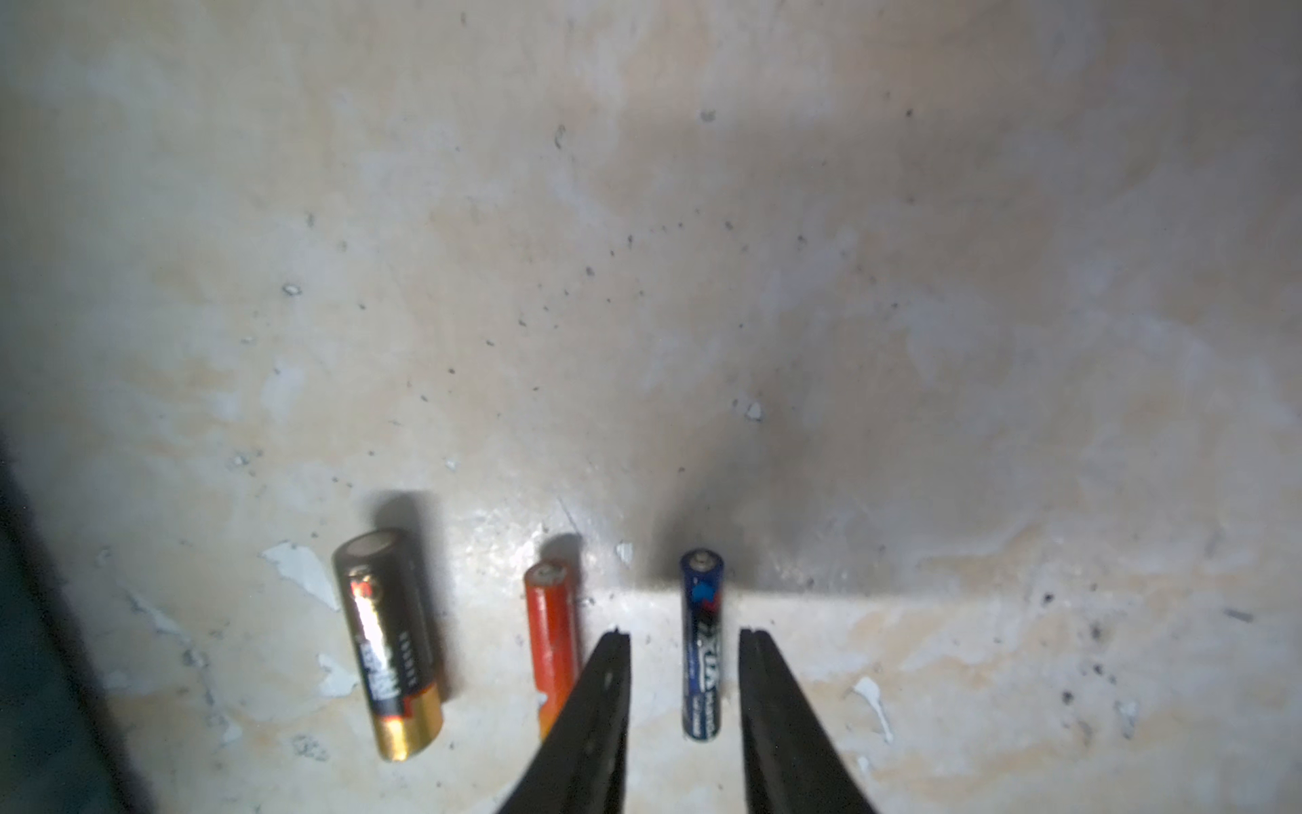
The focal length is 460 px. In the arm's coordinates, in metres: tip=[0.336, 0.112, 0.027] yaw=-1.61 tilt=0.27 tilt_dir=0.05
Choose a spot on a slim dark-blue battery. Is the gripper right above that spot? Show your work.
Slim dark-blue battery: at (700, 646)
Where the gripper would land: (685, 639)
Gap right in the image ~ 0.004 m
Gap up in the image ~ -0.001 m
Image right, in the arm's axes = (cos(yaw), sin(yaw)) = (cos(-1.61), sin(-1.61)) = (-0.039, -0.999)
Image up, in the arm's axes = (-sin(yaw), cos(yaw)) = (0.999, -0.039)
Move = gap right * image right + gap up * image up = 0.004 * (-0.039, -0.999) + (-0.001) * (0.999, -0.039) = (-0.001, -0.004) m
Target = tip + move = (0.336, 0.112) + (-0.001, -0.004) = (0.335, 0.108) m
Distance to move = sqrt((-0.001)**2 + (-0.004)**2) = 0.004 m
Lined up (within 0.02 m)? 0.004 < 0.02, so yes
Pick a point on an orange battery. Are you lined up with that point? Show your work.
Orange battery: at (550, 618)
Where the gripper would land: (685, 639)
Gap right in the image ~ -0.029 m
Gap up in the image ~ 0.005 m
Image right, in the arm's axes = (cos(yaw), sin(yaw)) = (cos(-1.61), sin(-1.61)) = (-0.039, -0.999)
Image up, in the arm's axes = (-sin(yaw), cos(yaw)) = (0.999, -0.039)
Move = gap right * image right + gap up * image up = -0.029 * (-0.039, -0.999) + 0.005 * (0.999, -0.039) = (0.006, 0.029) m
Target = tip + move = (0.336, 0.112) + (0.006, 0.029) = (0.342, 0.141) m
Distance to move = sqrt(0.006**2 + 0.029**2) = 0.030 m
Lined up (within 0.02 m)? 0.030 >= 0.02, so no
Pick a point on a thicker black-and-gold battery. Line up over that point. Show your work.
Thicker black-and-gold battery: at (391, 646)
Where the gripper would land: (685, 639)
Gap right in the image ~ -0.063 m
Gap up in the image ~ 0.001 m
Image right, in the arm's axes = (cos(yaw), sin(yaw)) = (cos(-1.61), sin(-1.61)) = (-0.039, -0.999)
Image up, in the arm's axes = (-sin(yaw), cos(yaw)) = (0.999, -0.039)
Move = gap right * image right + gap up * image up = -0.063 * (-0.039, -0.999) + 0.001 * (0.999, -0.039) = (0.003, 0.063) m
Target = tip + move = (0.336, 0.112) + (0.003, 0.063) = (0.339, 0.175) m
Distance to move = sqrt(0.003**2 + 0.063**2) = 0.063 m
Already lined up (within 0.02 m)? 0.063 >= 0.02, so no
